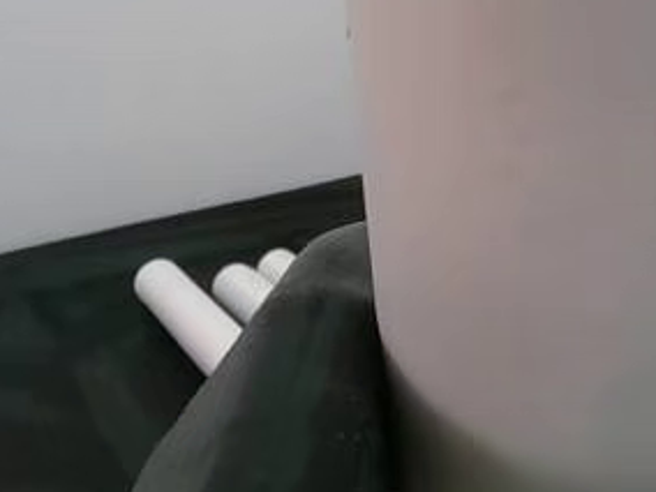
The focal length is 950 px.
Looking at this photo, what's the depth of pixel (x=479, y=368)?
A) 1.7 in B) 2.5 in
B) 2.5 in
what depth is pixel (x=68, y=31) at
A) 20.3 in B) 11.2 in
A) 20.3 in
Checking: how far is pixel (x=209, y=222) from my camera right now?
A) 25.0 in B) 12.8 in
A) 25.0 in
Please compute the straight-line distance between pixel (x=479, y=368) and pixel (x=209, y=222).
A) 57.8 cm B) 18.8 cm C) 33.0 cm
A) 57.8 cm
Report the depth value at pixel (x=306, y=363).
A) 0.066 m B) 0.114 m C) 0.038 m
A) 0.066 m
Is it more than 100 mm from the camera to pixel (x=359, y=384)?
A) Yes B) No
B) No
